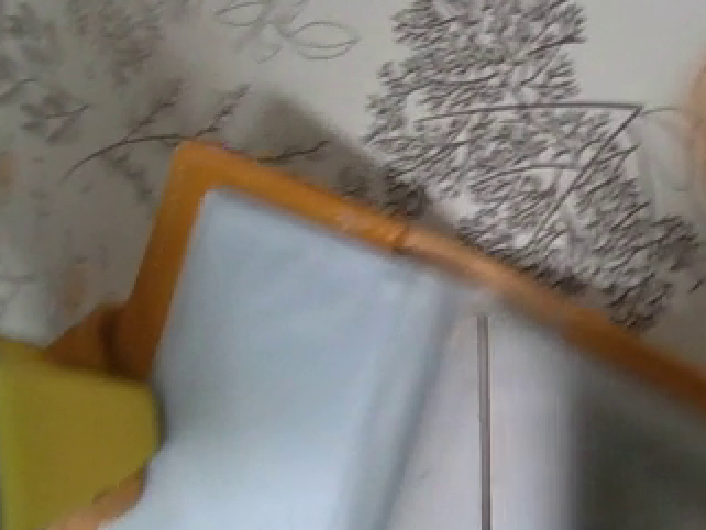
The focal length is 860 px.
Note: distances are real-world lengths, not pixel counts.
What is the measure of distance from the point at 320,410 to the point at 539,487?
51 mm

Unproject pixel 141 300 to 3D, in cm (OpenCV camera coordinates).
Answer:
(-4.8, 0.8, 20.4)

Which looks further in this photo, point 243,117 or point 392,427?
point 243,117

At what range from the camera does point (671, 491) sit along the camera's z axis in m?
0.128

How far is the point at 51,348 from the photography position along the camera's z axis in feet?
0.709

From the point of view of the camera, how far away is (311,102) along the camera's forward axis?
0.202 metres

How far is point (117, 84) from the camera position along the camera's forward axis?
10.15 inches

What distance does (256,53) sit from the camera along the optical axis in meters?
0.217

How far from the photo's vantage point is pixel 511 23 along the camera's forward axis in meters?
0.165

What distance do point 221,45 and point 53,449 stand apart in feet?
0.355

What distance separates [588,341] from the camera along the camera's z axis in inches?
5.67

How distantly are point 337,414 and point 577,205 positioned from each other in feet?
0.207

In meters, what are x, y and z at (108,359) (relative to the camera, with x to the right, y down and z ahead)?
(-0.057, 0.023, 0.210)

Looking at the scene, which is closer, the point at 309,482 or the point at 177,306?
the point at 309,482

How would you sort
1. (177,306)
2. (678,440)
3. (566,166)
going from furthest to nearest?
(177,306), (566,166), (678,440)

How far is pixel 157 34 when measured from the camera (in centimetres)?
24.5

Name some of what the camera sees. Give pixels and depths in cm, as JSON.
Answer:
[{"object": "edge-on card", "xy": [484, 458], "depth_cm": 15.0}]

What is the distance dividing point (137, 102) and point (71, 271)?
0.057m
